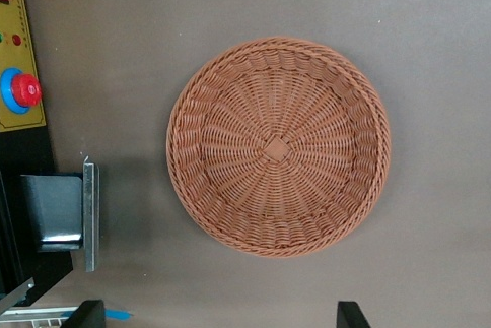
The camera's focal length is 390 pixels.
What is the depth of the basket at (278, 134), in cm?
50.5
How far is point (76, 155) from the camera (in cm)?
59.9
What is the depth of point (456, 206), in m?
0.568
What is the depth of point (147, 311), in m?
0.663
